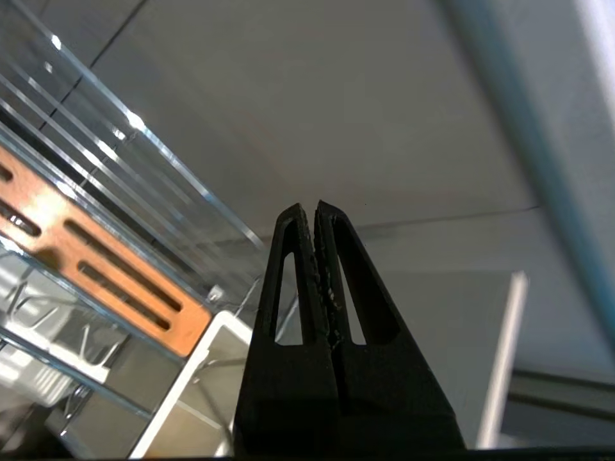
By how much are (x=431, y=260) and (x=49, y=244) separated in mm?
401

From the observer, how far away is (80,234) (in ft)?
0.931

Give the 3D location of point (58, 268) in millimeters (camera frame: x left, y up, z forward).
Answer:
(168, -26, 268)

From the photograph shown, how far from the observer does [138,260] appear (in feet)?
0.989

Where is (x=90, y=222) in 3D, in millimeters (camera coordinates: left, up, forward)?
(155, 6, 286)

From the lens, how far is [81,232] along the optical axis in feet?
0.930

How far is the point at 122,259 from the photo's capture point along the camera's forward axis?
0.296m

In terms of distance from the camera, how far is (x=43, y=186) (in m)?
0.270

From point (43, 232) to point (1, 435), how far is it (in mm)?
688

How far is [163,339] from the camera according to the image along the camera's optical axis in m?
0.305

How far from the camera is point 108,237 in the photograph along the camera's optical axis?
29.2 cm

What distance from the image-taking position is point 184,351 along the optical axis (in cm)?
31.5

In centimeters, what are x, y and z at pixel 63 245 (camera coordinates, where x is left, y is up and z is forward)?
(16.7, -1.0, 27.3)

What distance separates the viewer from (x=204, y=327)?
0.329 metres
